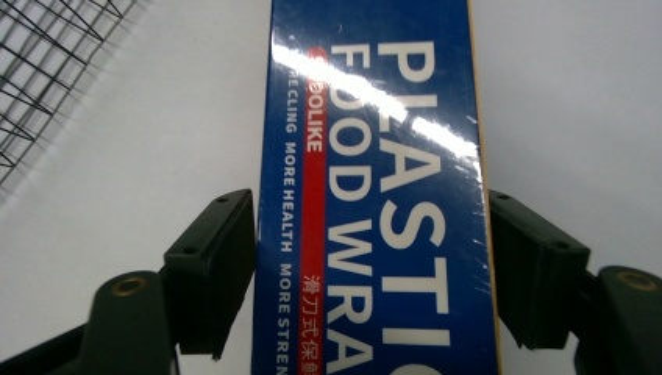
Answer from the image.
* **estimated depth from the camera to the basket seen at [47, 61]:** 6.1 in
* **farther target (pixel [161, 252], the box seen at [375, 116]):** pixel [161, 252]
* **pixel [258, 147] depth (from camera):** 5.5 in
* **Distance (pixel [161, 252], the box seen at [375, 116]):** 4.2 in
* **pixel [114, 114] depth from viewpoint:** 5.8 in
